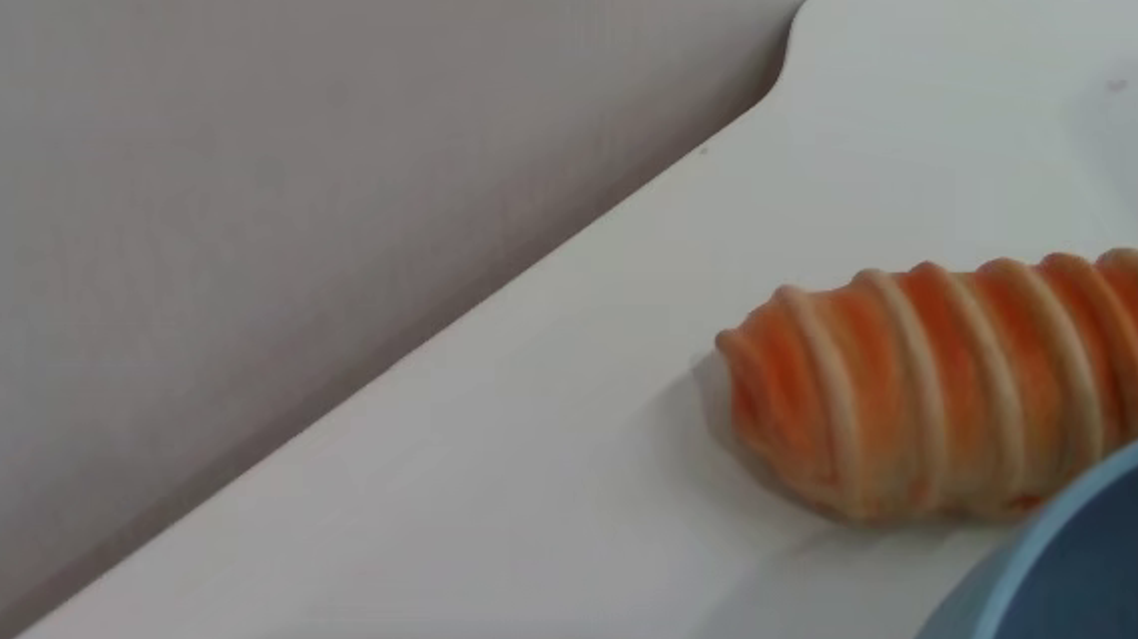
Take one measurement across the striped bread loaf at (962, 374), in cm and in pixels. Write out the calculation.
Real size ≈ 5.9 cm
Endpoints: (955, 272), (974, 518)
Apparent size = sqrt((974 - 955)^2 + (518 - 272)^2) = 247 px
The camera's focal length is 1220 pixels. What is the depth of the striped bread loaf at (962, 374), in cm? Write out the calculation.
Distance = focal length * real size / apparent size = 1220 * 5.9 / 247 = 29.1 cm
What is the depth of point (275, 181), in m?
0.298
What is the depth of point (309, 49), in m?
0.282
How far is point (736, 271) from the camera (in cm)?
35.1
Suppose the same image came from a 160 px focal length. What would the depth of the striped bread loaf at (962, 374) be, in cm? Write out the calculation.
Distance = focal length * real size / apparent size = 160 * 5.9 / 247 = 3.8 cm
